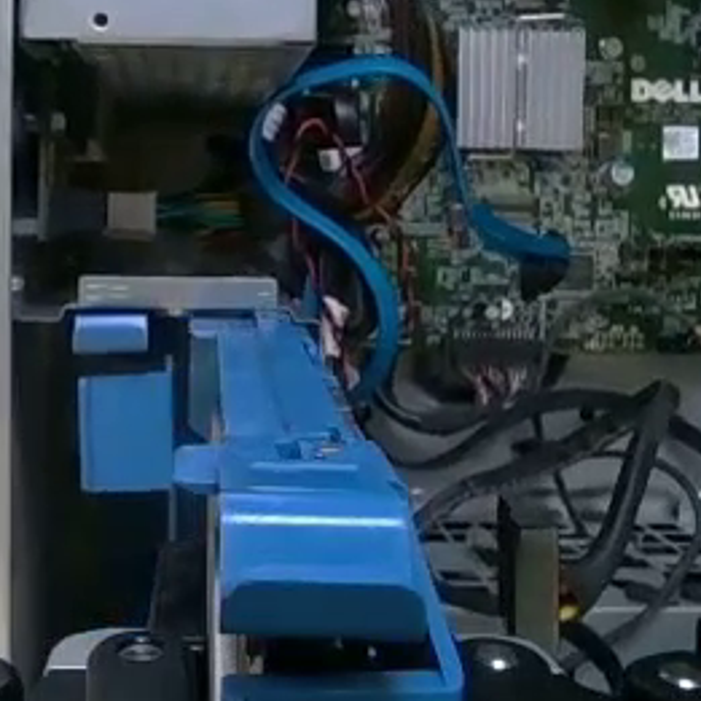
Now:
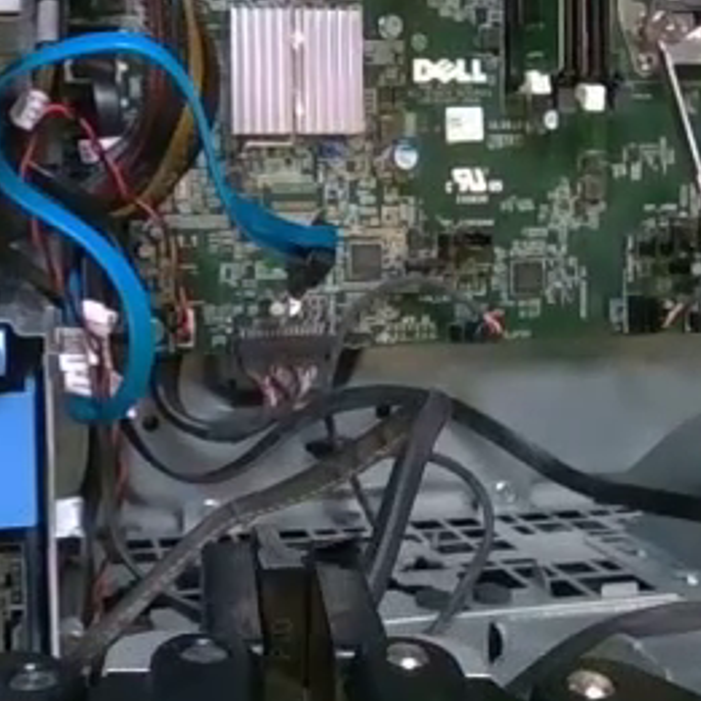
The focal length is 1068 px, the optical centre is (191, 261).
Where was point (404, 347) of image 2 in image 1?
[610, 355]
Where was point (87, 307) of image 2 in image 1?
[327, 302]
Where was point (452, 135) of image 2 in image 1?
[668, 153]
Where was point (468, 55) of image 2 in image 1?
[687, 76]
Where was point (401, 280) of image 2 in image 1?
[611, 291]
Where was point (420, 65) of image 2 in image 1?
[638, 85]
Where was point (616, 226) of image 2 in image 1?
out of view
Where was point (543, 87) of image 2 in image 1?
out of view
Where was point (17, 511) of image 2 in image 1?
hidden
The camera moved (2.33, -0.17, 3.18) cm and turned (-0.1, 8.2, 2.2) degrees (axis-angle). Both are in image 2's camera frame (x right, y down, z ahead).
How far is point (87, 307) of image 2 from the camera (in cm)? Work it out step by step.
Same point in image 1: (327, 302)
Lens distortion: small
With the camera's turn undone = (327, 302) rotated by (0.1, -8.2, -2.2) degrees = (175, 298)
Parallax in x = 175 - 87 = 88 px
Pixels from centre = 175 - 191 = -16 px
Depth = (focal length * move right - pixels from centre * move ahead) / parallax = (1068 * 2.33 - (-16) * 3.18) / 88 = (2488.44 - (-50.88)) / 88 = 2539.32 / 88 = 28.9 cm
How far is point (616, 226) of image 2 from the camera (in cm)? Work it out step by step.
Same point in image 1: out of view, so can't triangulate
Estimated depth: about 37.5 cm
